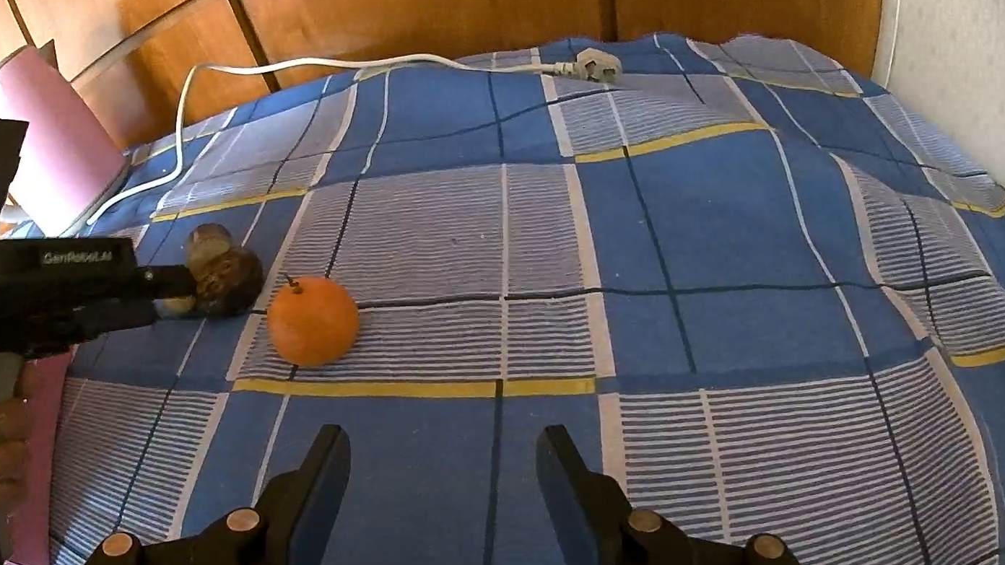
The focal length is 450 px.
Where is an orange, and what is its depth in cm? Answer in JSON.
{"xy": [313, 317], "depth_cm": 17.6}
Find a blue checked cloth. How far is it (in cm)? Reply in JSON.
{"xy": [726, 265], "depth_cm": 18.0}
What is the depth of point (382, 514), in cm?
14.4
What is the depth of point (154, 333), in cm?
23.6
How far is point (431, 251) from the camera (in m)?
0.226
